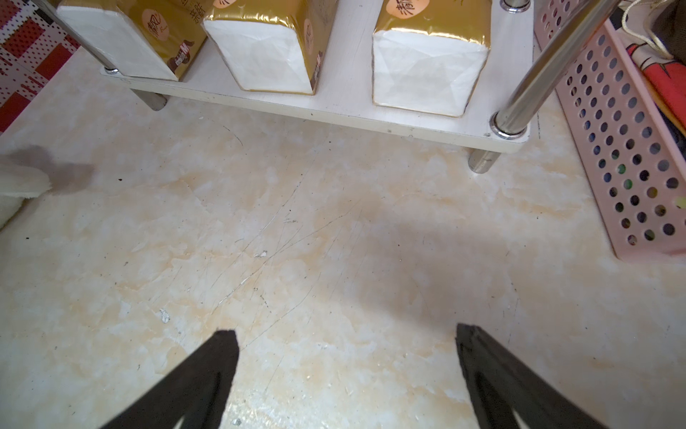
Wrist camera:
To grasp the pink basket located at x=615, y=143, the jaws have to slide right.
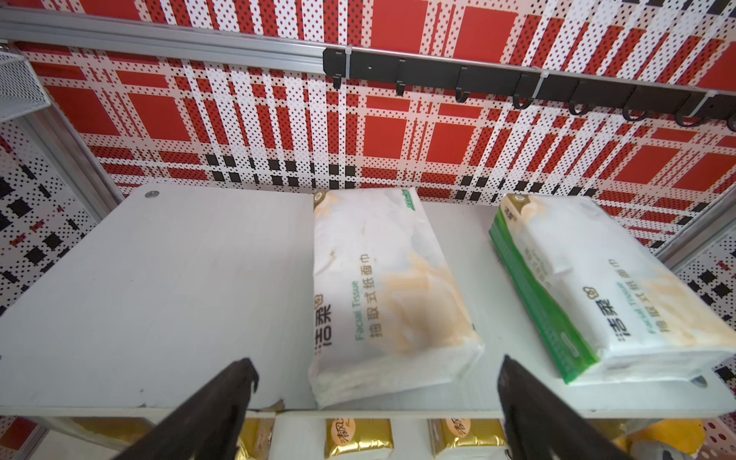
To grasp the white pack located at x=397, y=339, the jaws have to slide right.
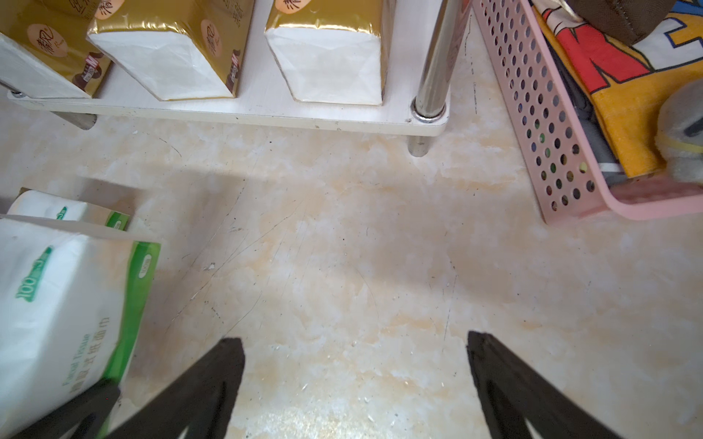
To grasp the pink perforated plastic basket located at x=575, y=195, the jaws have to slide right.
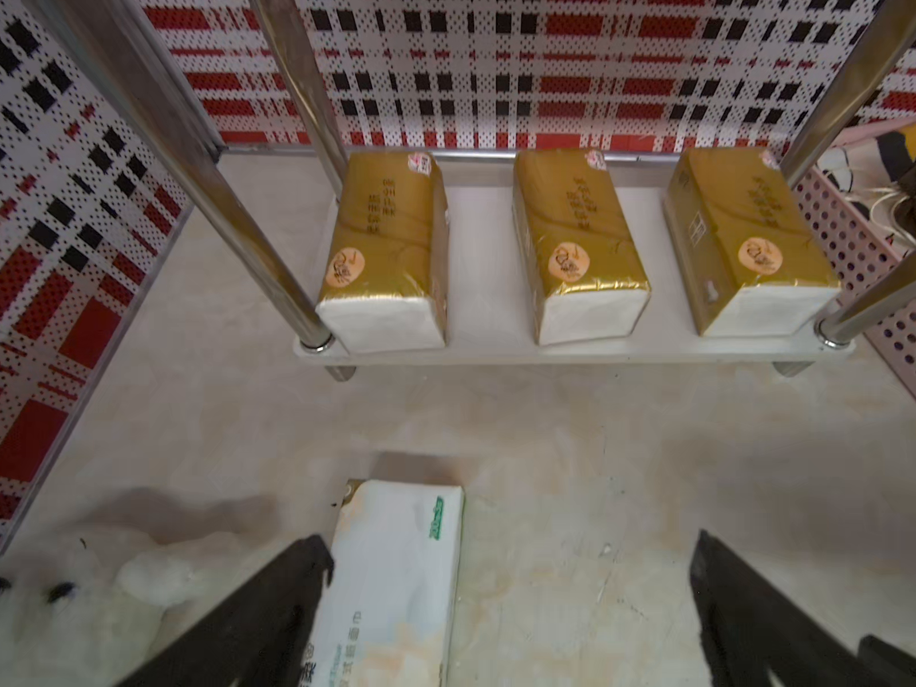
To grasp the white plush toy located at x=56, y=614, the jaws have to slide left.
